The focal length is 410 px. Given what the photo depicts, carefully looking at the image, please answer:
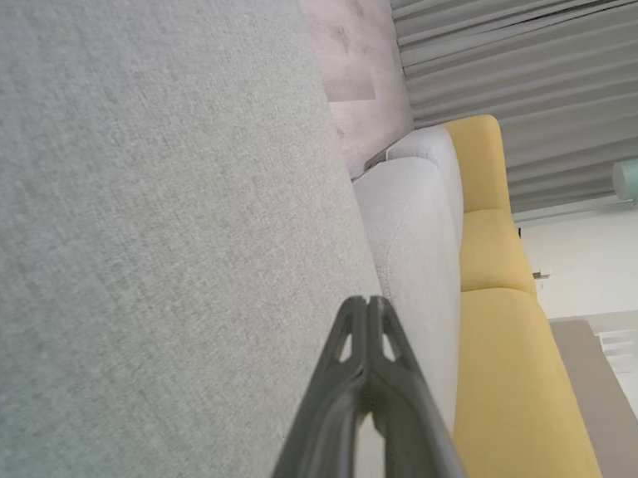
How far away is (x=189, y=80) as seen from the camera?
19.6cm

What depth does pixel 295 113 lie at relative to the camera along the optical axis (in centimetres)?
30.1

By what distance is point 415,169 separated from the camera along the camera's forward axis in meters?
1.320

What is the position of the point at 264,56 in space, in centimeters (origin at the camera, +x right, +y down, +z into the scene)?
(-3.4, -11.7, 27.5)

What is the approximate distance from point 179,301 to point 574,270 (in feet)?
8.373

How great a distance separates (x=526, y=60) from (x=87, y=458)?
3771 mm

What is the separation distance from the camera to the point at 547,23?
9.910ft

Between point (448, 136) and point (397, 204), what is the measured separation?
179.0cm

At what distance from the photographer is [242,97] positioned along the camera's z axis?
23.6 cm

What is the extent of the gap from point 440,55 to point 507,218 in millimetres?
1613

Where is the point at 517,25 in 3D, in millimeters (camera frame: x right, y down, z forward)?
(1525, -1655, 3091)

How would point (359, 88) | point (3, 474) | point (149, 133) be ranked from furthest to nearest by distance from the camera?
point (359, 88)
point (149, 133)
point (3, 474)

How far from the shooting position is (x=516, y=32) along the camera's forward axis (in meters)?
3.106

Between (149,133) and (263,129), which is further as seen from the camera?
(263,129)

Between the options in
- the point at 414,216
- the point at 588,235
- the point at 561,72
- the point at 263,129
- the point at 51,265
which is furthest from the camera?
the point at 561,72

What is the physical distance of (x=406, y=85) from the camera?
347.5 cm

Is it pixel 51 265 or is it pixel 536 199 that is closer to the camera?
pixel 51 265

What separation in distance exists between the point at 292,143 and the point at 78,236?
0.174 metres

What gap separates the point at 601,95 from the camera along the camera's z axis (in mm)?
3039

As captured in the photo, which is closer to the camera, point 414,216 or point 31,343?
point 31,343

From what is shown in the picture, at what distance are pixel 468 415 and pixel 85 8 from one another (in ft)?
3.674

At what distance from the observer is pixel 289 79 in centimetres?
30.4

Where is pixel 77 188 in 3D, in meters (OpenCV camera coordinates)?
(-0.074, -0.015, 0.134)
